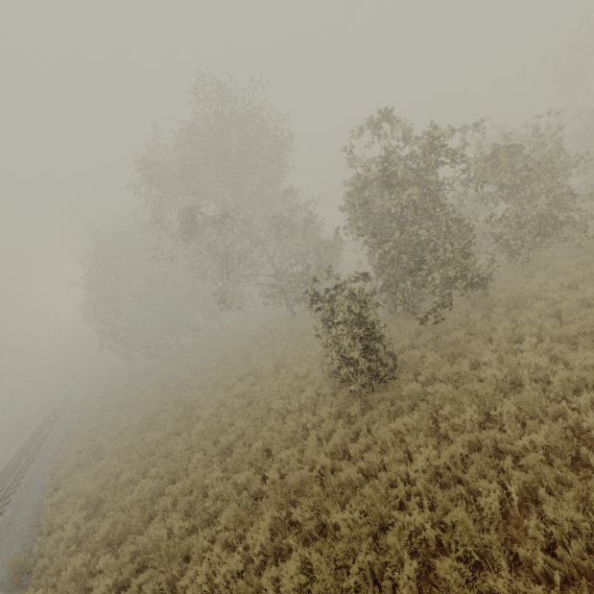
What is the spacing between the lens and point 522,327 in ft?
29.1

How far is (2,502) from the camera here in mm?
15121

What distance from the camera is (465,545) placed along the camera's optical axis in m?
4.50

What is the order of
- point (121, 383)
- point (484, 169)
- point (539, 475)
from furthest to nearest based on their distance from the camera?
point (121, 383) > point (484, 169) > point (539, 475)

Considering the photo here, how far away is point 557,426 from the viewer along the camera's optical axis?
5.32 meters

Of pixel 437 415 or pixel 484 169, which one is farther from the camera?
pixel 484 169

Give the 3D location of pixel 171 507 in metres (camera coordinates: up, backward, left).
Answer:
(-6.19, -9.18, 3.70)

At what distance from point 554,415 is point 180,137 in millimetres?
22383

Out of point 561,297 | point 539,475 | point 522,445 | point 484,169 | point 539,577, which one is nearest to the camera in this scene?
point 539,577

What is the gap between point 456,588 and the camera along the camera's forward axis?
389 centimetres

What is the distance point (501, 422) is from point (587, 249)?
30.1ft

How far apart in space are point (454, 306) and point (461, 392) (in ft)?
20.6

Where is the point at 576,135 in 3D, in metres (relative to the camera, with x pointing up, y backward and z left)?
(11.25, -21.05, -19.48)

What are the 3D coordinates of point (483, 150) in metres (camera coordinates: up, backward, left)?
(5.27, -10.86, -6.67)

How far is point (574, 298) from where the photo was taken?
8.37m

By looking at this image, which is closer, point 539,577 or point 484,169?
point 539,577

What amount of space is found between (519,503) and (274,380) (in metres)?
10.5

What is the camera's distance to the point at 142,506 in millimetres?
9663

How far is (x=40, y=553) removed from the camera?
9.94 metres

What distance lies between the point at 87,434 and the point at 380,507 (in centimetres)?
2171

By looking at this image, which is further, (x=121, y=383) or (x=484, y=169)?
(x=121, y=383)

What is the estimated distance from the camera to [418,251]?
11.0m
